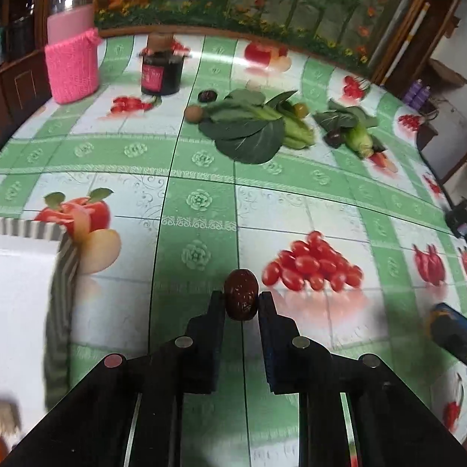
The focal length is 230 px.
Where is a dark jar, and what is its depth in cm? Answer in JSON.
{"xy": [162, 72], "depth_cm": 22.5}
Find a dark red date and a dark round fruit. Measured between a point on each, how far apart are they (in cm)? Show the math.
Dark red date: pixel (240, 295), depth ~ 11.9 cm
Dark round fruit: pixel (334, 138), depth ~ 27.7 cm
Gap across the image ~ 21.6 cm
Depth gap = 27.7 - 11.9 = 15.8 cm
Distance = sqrt(gap across the image**2 + depth gap**2) = sqrt(21.6**2 + 15.8**2) = 26.8 cm
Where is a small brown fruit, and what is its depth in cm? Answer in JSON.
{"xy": [193, 112], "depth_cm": 22.2}
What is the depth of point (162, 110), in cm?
23.9
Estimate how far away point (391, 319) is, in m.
0.174
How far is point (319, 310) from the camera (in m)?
0.162
